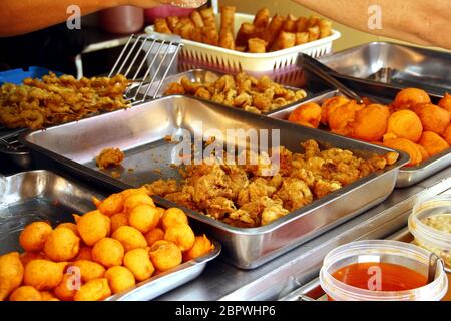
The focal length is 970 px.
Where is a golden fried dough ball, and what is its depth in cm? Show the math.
Location: (44, 274)
Edge pixels: (23, 278), (63, 271)
Span in the image = sqrt((63 - 23)^2 + (278 - 271)^2) = 41 px
Physical span: about 3.9 cm
Depth = focal length * physical span / span in the image = 970 * 3.9 / 41 = 92.3 cm
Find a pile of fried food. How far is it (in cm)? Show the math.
Location: (262, 188)
Edge pixels: (149, 192), (396, 159)
Span in the image = sqrt((396 - 149)^2 + (192 - 159)^2) = 249 px
Physical span: about 28.4 cm
Depth = focal length * physical span / span in the image = 970 * 28.4 / 249 = 110.6 cm
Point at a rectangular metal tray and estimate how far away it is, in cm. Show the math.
Location: (217, 117)
Edge pixels: (25, 135), (380, 202)
Span in the image = sqrt((380 - 25)^2 + (202 - 135)^2) = 361 px
Physical span: about 48.6 cm
Depth = focal length * physical span / span in the image = 970 * 48.6 / 361 = 130.6 cm
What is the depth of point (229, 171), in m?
1.142
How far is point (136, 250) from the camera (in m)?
0.948
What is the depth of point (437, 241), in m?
1.042
